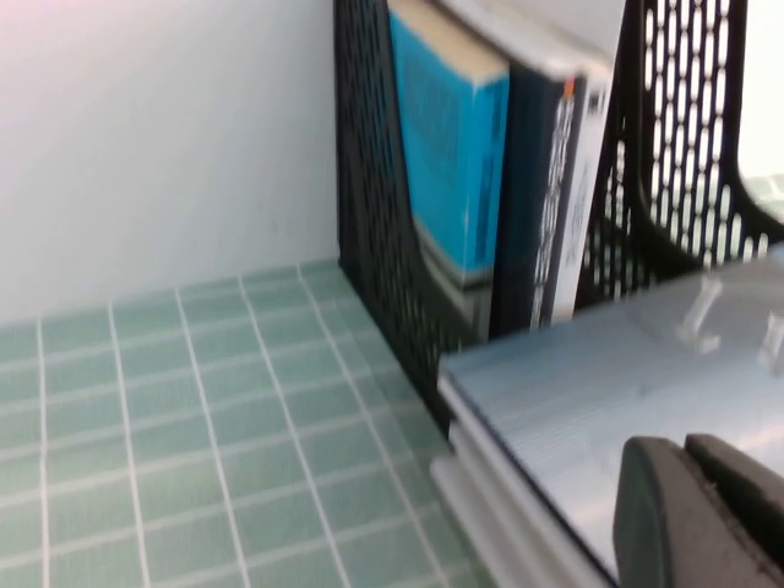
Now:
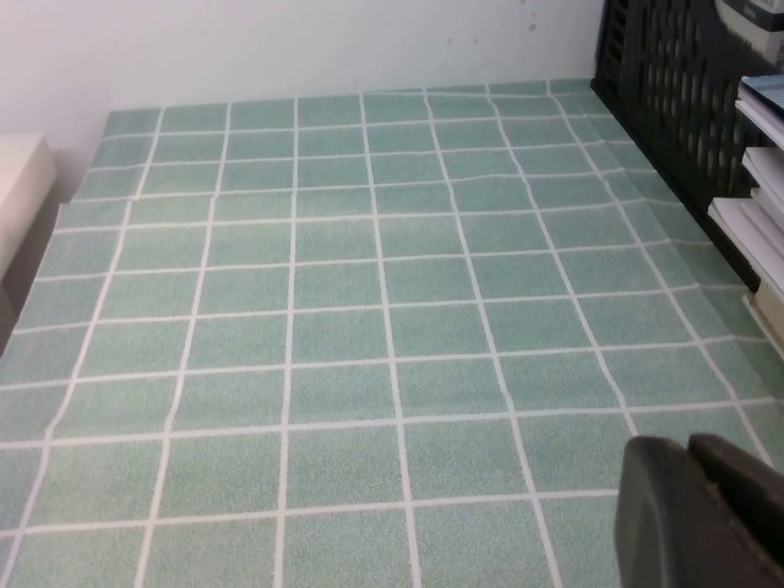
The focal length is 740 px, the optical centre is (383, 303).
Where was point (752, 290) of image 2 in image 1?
hidden
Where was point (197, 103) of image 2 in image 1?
out of view
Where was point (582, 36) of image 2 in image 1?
[322, 226]
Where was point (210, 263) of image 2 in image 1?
out of view
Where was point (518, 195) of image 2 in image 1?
[276, 416]
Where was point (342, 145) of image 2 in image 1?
[93, 376]
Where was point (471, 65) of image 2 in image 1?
[221, 262]
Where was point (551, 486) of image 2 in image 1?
out of view
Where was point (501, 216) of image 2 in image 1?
[260, 447]
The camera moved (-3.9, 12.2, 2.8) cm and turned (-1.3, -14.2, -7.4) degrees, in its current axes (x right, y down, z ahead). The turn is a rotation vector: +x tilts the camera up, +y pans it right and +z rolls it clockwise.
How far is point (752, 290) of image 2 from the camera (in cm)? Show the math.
In image 1: hidden, so can't triangulate
Depth ≈ 37.5 cm
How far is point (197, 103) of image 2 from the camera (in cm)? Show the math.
In image 1: out of view, so can't triangulate
Depth ≈ 52.8 cm
